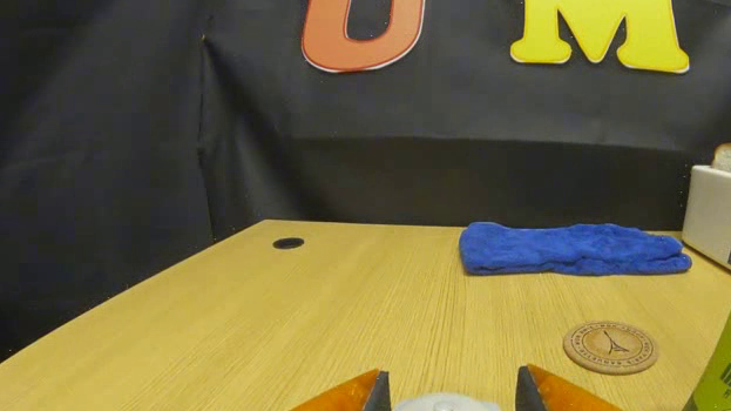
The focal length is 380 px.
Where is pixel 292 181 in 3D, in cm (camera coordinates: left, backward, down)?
(16.3, -82.3, -6.1)

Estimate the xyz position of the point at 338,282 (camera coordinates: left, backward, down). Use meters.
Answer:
(0.036, -0.459, 0.107)

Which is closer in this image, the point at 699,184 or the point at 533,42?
the point at 699,184

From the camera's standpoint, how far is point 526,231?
538 mm

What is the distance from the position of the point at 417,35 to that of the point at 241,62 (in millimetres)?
427

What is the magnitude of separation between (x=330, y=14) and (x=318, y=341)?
753mm

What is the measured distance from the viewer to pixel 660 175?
510 mm

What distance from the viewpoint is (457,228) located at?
681 mm

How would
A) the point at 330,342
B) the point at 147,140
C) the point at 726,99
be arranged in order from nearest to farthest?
the point at 330,342, the point at 726,99, the point at 147,140

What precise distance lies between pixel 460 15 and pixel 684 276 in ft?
2.112

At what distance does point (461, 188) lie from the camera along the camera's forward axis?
66.7 centimetres

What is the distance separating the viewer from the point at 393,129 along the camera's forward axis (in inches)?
27.58

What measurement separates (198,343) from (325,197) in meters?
0.511

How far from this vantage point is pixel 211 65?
840mm

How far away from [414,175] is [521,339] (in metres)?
0.455

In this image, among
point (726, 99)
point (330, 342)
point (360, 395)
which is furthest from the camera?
point (726, 99)

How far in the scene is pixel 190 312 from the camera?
1.219 ft

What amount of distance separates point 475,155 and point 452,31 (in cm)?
28.3

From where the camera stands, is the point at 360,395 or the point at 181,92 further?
the point at 181,92

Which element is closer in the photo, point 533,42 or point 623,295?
point 623,295

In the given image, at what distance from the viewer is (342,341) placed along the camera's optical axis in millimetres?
317

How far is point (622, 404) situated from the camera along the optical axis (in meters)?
0.179

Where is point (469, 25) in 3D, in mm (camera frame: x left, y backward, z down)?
(-178, -621, -394)
